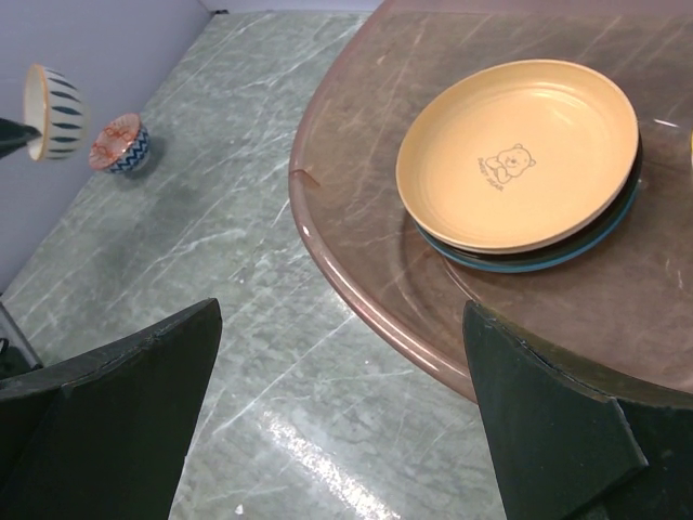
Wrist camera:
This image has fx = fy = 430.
distance camera the yellow-orange plate near (518, 152)
Give it in cm.
38.7 cm
How wide must the gripper open to fit around the yellow-orange plate near (518, 152)? Give it in cm.
19.5 cm
At what distance from the camera does the red-patterned bowl near (119, 143) appear? Give it in cm.
71.7 cm
Checking: how far is the yellow-orange plate near (518, 152) from the red-patterned bowl near (119, 143)? Give it in cm.
64.7 cm
